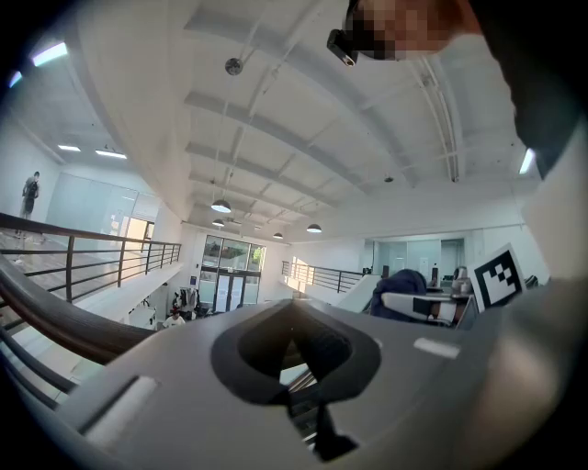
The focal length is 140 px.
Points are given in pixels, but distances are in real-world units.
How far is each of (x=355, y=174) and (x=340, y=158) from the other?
798 millimetres

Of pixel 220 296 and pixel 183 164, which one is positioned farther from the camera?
pixel 220 296

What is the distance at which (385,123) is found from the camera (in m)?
1.800

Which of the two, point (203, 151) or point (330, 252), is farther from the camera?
point (330, 252)

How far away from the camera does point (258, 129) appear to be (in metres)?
2.292

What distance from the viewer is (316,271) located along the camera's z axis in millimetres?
5746

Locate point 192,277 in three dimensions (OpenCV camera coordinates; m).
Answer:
(-4.961, 2.070, 5.859)

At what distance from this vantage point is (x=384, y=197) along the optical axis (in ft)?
12.413

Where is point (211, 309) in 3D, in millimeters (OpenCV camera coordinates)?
(-4294, 3916, 6249)

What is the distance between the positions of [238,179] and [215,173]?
76.9 centimetres

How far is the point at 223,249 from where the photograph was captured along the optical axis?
667.1 centimetres

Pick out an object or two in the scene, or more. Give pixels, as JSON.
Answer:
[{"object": "handrail", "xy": [54, 320]}]

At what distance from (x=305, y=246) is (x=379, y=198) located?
3.910m

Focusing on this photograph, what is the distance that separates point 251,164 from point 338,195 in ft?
10.064

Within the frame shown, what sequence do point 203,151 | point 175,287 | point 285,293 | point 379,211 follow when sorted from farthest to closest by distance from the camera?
point 285,293 → point 175,287 → point 379,211 → point 203,151

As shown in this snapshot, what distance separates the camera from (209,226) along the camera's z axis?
6272 millimetres

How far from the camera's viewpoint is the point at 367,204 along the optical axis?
423.0 cm

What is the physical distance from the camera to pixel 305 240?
6.328 meters
